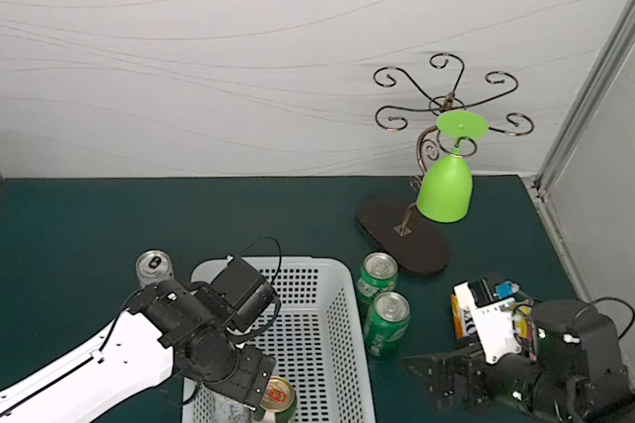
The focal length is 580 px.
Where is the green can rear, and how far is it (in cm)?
(379, 272), 96.2 cm
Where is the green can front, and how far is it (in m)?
(389, 312), 0.910 m
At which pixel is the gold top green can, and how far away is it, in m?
(278, 403), 0.807 m
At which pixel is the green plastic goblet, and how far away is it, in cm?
(445, 196), 94.0 cm
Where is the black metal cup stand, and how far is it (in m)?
(415, 237), 1.139 m
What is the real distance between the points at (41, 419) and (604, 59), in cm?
109.8
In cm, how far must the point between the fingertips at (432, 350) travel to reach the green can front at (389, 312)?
18.3
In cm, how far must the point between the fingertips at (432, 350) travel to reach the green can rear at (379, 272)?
24.8
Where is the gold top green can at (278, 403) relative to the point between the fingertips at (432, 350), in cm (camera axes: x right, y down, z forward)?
-19.0, 9.0, 7.9
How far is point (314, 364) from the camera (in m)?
0.972
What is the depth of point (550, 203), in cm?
128.8
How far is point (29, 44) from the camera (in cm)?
101.7
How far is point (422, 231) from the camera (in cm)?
116.5
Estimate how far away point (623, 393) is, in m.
0.533
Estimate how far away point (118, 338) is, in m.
0.520
